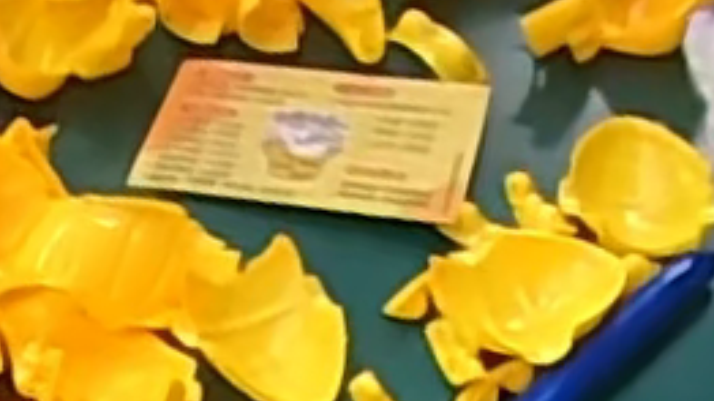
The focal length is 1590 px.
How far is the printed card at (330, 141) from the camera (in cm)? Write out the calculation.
Edge pixels: (154, 116), (478, 155)
Physical span ~ 8.9 cm
Span in the image = sqrt((478 - 154)**2 + (155 - 116)**2) = 326 px
Distance = focal length * physical span / span in the image = 1590 * 8.9 / 326 = 43.4 cm
